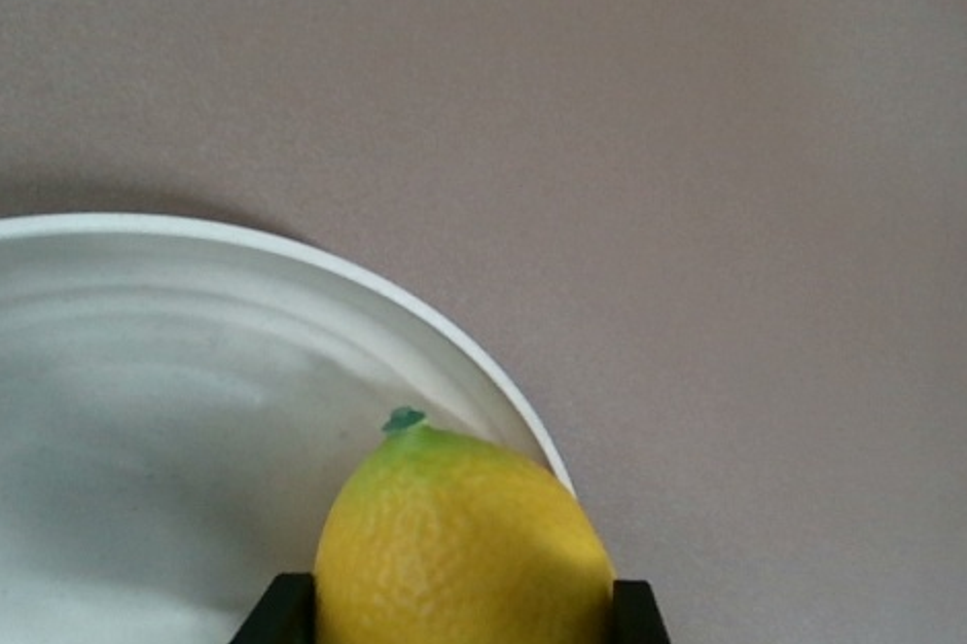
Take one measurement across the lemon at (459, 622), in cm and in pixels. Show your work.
Physical size ~ 5.4 cm
Edge pixels: (315, 627), (609, 617)
Size in pixels = sqrt((609 - 315)**2 + (627 - 617)**2) = 294 px
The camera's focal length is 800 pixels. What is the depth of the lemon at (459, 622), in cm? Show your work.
Depth = focal length * physical size / size in pixels = 800 * 5.4 / 294 = 14.7 cm
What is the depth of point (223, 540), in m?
0.159
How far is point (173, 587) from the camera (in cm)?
15.6
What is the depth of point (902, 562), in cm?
27.7
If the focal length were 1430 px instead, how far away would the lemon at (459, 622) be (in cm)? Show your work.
Depth = focal length * physical size / size in pixels = 1430 * 5.4 / 294 = 26.3 cm
